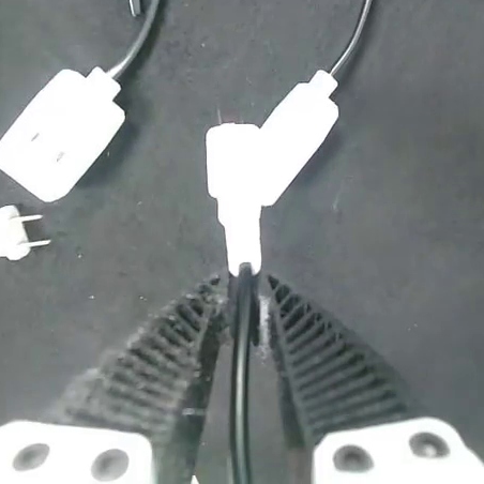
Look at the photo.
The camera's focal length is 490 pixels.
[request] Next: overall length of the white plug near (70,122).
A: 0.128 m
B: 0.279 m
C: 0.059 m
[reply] C: 0.059 m
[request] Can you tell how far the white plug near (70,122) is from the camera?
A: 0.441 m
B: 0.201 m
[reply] B: 0.201 m
